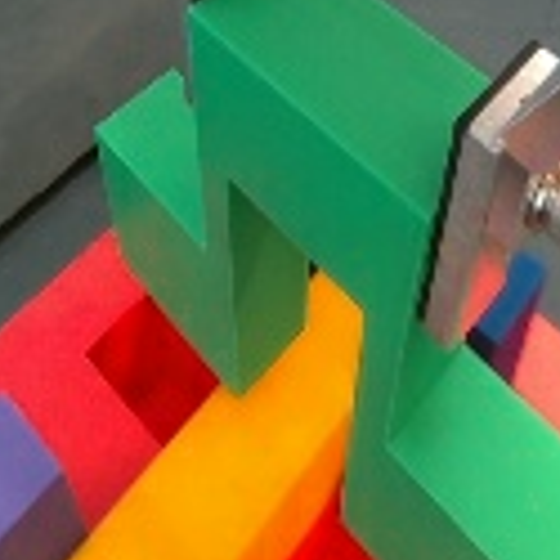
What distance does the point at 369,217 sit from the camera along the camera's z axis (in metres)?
0.129

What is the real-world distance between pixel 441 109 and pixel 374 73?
14 mm

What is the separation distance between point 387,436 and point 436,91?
0.059 metres

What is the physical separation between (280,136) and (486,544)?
0.258 ft

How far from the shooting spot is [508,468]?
15.9 cm

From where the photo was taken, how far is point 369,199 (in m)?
0.127

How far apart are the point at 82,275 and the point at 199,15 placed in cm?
16.9

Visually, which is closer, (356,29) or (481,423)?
(356,29)

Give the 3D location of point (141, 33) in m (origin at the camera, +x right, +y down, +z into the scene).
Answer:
(-0.083, -0.111, 0.426)

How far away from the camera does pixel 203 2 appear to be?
14.7cm

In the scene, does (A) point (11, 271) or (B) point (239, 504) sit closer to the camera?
(B) point (239, 504)

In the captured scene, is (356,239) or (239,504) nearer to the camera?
(356,239)

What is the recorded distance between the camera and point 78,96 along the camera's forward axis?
0.404 metres

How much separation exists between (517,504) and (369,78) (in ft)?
0.255

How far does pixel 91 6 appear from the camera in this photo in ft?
1.345

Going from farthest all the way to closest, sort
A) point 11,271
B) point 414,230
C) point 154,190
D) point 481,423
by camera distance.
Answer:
point 11,271, point 154,190, point 481,423, point 414,230

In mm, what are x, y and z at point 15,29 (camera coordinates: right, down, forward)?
(-144, -102, 386)

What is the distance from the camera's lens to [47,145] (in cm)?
39.4

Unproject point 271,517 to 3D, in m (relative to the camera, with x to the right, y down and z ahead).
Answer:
(-0.003, 0.054, 0.210)

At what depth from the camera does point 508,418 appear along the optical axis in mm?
166

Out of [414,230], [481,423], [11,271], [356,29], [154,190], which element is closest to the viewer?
[414,230]

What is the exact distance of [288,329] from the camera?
0.221 m

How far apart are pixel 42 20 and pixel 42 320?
16.7cm
